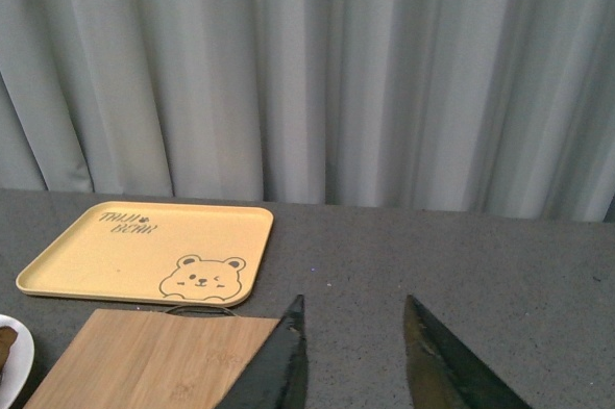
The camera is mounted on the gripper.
approach-axis distance from the jaw tips to the plate at x=17, y=367 ... 7.5 in
the plate at x=17, y=367 lateral displacement from the gripper axis ... left: 11.4 in
